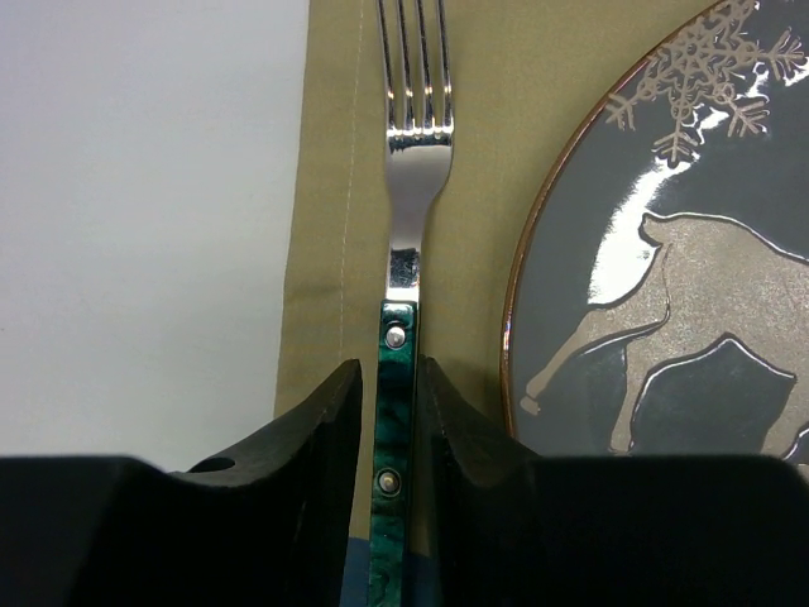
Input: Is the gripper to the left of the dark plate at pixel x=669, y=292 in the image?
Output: Yes.
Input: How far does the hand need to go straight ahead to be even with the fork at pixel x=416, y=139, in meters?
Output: 0.072 m.
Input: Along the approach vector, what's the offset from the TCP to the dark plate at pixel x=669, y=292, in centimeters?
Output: 1.2 cm.
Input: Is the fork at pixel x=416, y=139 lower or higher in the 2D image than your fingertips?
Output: Higher.
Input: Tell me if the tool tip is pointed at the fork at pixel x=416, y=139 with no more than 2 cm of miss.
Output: No.
